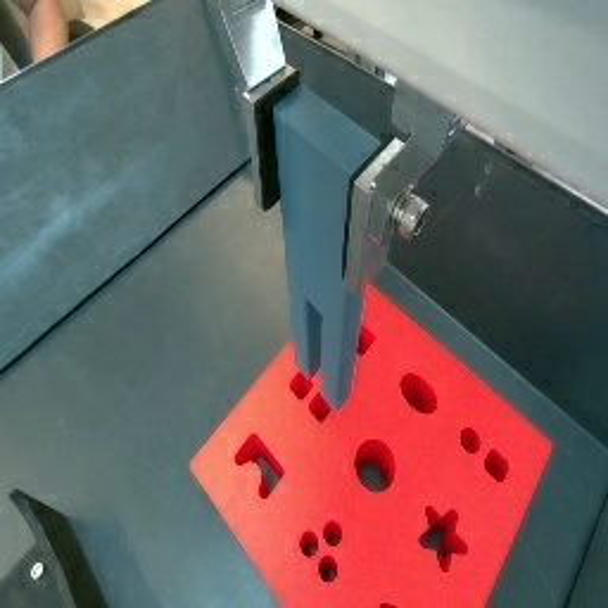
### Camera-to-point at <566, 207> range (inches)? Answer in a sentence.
Seen from the camera, the point at <566, 207> lies at a depth of 12.0 inches.

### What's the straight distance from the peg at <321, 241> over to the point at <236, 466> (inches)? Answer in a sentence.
A straight line from the peg at <321, 241> to the point at <236, 466> would be 8.9 inches long.

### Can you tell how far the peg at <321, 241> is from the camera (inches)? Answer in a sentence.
The picture puts the peg at <321, 241> at a depth of 5.6 inches.

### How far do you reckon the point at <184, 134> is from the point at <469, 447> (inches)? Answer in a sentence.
From the point at <184, 134> to the point at <469, 447> it is 18.4 inches.

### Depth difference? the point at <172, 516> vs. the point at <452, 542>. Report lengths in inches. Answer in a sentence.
The camera's distance to the point at <172, 516> is greater than its distance to the point at <452, 542> by 2.0 inches.

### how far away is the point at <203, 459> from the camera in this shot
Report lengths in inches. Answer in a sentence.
The point at <203, 459> lies at roughly 12.8 inches from the camera.

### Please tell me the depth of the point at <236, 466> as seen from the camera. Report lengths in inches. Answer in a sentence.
Measured from the camera, the point at <236, 466> is 12.7 inches away.

